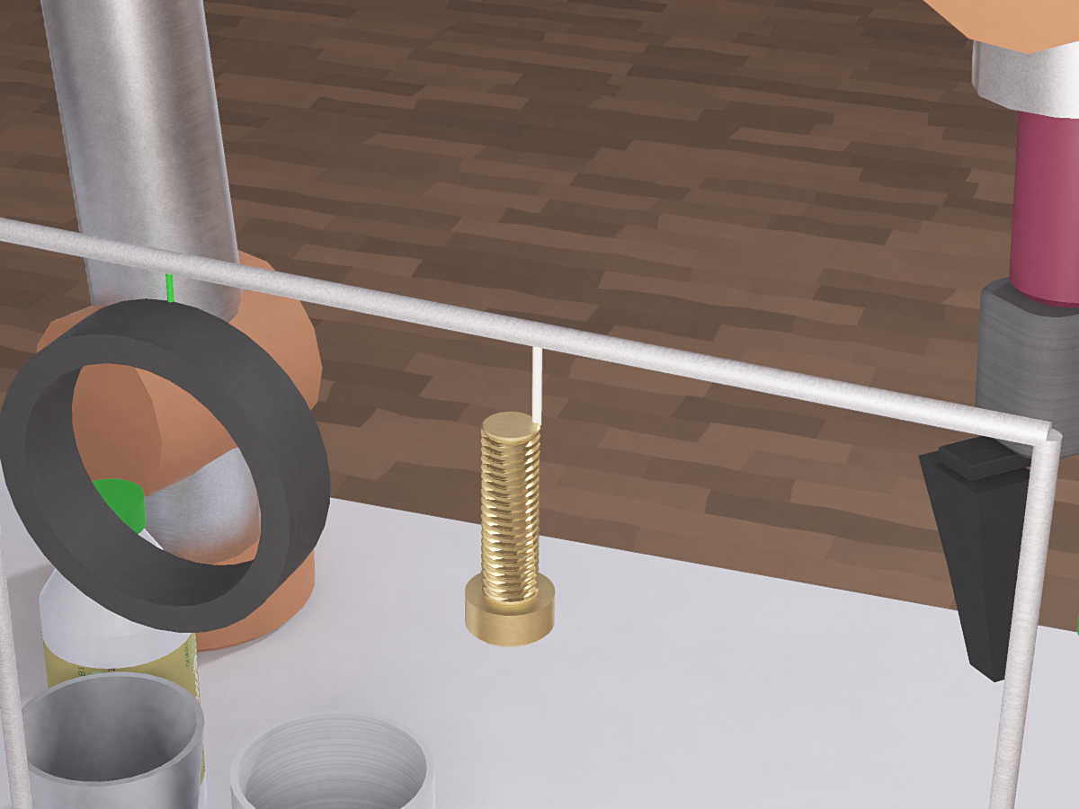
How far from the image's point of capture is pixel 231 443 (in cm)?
112.7

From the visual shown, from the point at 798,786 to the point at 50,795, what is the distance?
339 mm

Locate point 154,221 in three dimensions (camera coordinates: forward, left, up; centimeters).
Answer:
(107.8, 17.4, 8.2)

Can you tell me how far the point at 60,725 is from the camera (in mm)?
966

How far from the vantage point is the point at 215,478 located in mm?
1139

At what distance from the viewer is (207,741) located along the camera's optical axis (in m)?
1.091

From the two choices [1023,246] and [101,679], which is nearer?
[1023,246]

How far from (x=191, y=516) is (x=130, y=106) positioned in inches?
8.07

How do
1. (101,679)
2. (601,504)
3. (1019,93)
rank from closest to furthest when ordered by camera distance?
1. (1019,93)
2. (101,679)
3. (601,504)

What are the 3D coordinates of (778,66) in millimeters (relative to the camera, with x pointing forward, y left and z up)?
(3660, -365, 517)

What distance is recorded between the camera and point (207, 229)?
1.092 metres

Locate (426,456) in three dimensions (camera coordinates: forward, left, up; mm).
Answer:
(2589, 122, -56)

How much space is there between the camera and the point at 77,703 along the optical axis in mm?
968

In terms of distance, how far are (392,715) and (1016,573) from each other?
1.279 ft

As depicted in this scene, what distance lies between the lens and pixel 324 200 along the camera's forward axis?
319.3 cm

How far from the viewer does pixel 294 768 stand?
99.0cm

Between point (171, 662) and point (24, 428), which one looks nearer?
point (24, 428)

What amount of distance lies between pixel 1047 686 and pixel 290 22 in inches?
112.50

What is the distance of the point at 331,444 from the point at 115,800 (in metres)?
1.703

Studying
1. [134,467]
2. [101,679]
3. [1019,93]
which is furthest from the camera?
[134,467]

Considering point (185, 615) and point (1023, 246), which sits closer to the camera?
point (185, 615)

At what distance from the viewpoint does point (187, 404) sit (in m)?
1.093

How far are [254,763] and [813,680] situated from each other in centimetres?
29.8
